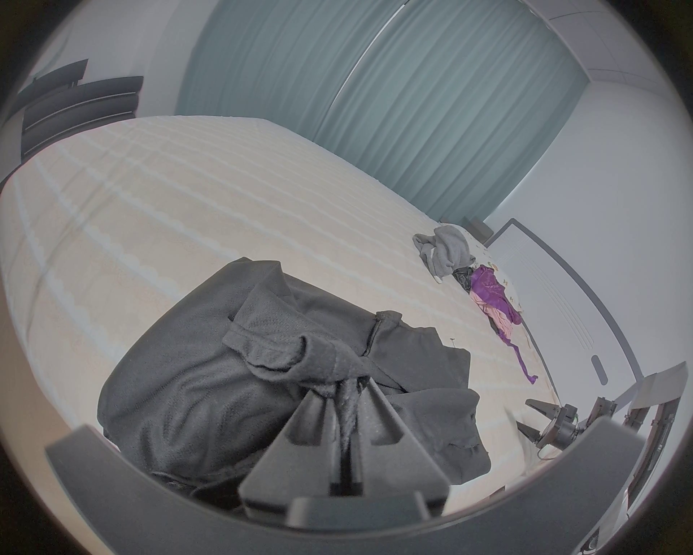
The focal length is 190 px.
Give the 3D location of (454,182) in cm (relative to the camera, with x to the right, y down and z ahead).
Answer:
(94.3, -82.5, 137.5)

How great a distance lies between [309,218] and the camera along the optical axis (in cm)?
34.8

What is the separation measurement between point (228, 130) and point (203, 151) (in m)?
0.318

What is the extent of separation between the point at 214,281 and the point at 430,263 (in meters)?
0.495

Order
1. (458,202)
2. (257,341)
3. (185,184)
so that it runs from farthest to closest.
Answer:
(458,202)
(185,184)
(257,341)

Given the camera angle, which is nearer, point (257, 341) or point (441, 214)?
point (257, 341)

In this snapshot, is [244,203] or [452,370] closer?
[452,370]

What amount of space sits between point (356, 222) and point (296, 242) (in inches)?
8.48

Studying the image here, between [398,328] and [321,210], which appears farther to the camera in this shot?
[321,210]

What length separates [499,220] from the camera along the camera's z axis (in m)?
1.322

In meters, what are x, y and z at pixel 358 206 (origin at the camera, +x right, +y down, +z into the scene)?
(0.038, -0.216, 0.547)

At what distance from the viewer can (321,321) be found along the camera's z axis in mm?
198

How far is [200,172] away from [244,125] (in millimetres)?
669

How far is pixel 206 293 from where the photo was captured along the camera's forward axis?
131 millimetres

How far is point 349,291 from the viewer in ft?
0.894

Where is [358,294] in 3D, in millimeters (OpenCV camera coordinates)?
(18, 24, 278)

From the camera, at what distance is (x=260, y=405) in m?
0.097

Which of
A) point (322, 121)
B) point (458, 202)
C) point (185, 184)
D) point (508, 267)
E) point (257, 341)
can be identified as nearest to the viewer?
point (257, 341)

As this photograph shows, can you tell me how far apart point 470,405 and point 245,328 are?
28.9 centimetres

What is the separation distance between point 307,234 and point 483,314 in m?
0.615

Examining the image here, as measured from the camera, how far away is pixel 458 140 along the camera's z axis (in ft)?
3.736

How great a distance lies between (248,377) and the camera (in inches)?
4.09

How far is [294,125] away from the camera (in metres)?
1.240
